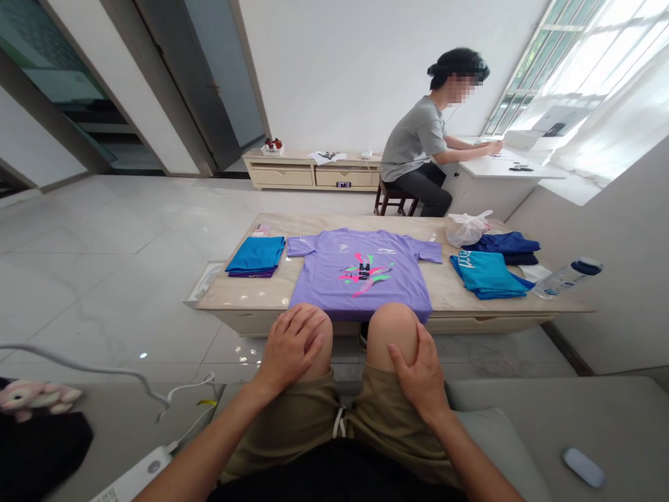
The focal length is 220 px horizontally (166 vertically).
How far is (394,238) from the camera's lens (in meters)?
0.994

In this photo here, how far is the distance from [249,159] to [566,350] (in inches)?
112.90

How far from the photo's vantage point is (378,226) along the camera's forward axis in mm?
1125

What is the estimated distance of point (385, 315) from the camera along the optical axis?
0.470m

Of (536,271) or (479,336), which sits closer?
(536,271)

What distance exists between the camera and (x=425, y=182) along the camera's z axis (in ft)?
4.426

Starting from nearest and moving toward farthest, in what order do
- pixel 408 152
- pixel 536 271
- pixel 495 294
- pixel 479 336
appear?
pixel 495 294, pixel 536 271, pixel 479 336, pixel 408 152

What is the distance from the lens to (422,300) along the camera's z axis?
2.305ft

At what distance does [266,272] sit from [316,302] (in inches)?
9.93

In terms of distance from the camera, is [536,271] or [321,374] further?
[536,271]

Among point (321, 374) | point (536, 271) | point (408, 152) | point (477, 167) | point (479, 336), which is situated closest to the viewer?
point (321, 374)

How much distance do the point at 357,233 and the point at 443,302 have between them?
539mm

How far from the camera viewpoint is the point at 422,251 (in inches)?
35.81

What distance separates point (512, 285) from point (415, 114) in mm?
1207

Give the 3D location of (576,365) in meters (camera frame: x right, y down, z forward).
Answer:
(1.111, 0.700, 0.903)

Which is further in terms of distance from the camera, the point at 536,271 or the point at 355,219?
the point at 355,219

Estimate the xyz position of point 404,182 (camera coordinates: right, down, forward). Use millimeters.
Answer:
(463, -596, 1398)

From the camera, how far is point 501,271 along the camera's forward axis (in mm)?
749

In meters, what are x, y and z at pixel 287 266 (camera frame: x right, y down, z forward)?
(-0.182, 0.083, 0.859)

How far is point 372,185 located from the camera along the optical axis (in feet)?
7.539

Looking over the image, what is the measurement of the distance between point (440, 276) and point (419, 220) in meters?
0.466

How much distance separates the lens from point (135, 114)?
7.710 ft

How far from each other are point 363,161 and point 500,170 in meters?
1.289
